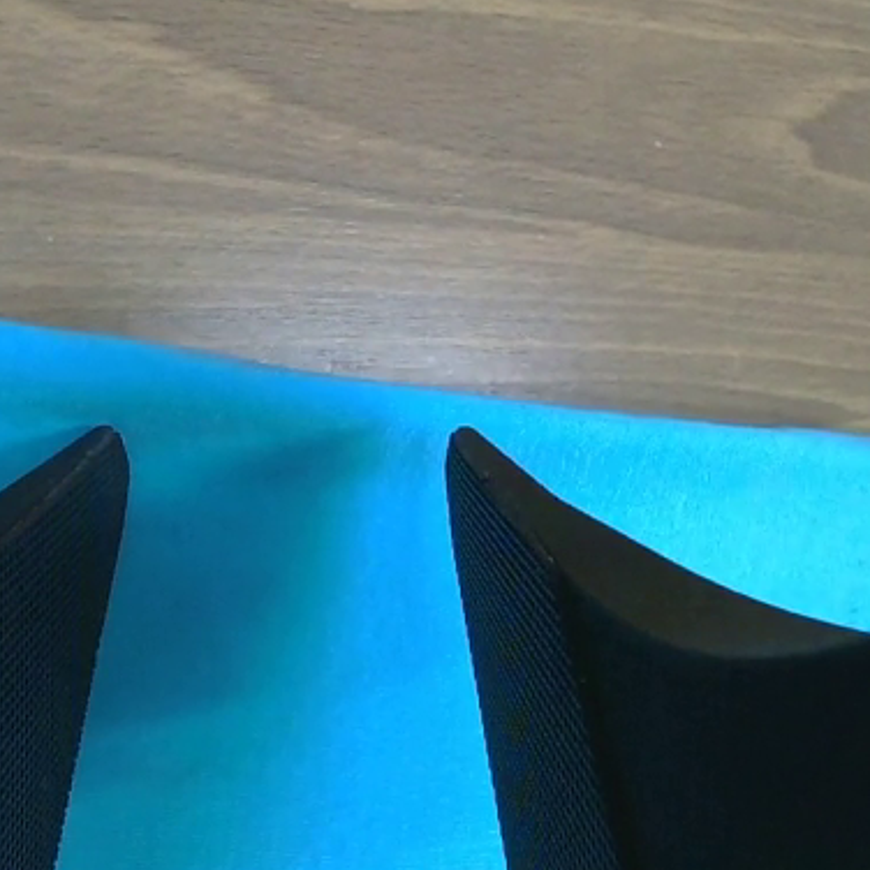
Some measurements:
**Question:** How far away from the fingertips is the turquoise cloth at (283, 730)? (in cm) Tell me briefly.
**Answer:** The turquoise cloth at (283, 730) is located 5.4 cm from the end effector's fingertips.

